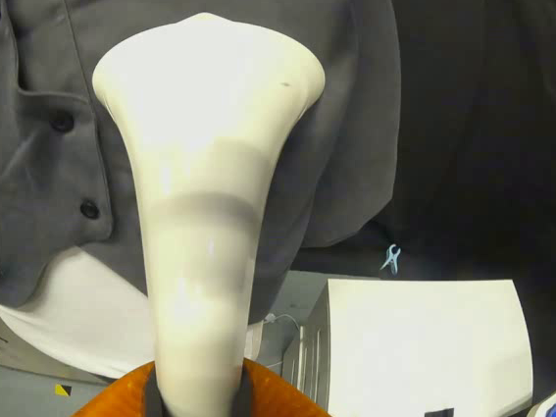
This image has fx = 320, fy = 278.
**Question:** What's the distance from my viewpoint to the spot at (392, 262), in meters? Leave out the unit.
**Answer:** 1.286

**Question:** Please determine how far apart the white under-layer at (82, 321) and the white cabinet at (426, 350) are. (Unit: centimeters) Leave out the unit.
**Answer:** 61.8

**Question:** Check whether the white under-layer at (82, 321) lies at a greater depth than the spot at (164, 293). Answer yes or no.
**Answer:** yes

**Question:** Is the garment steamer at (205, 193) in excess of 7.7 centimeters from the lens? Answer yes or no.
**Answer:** yes

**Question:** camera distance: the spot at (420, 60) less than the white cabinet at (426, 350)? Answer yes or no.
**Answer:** no

